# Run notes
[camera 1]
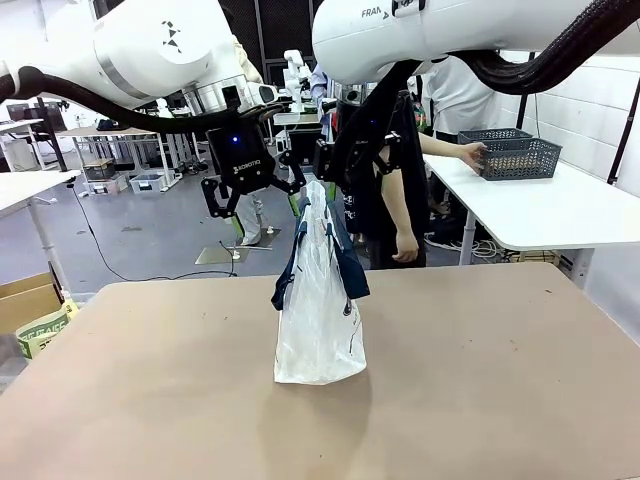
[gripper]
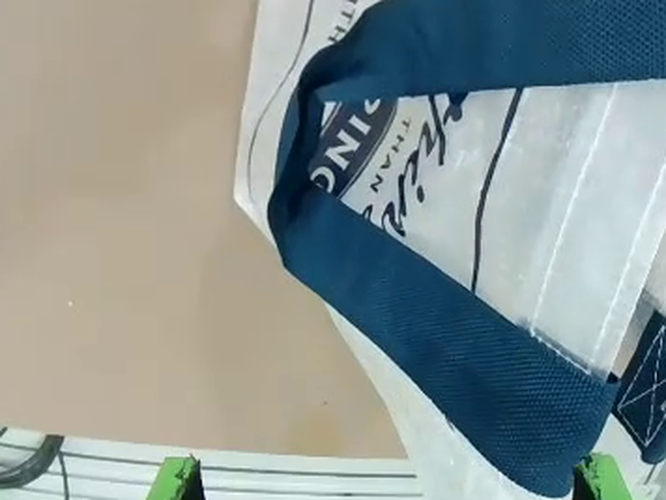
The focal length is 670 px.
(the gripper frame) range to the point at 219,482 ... 697 mm
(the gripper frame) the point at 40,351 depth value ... 454 mm
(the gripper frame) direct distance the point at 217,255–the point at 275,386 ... 116 mm
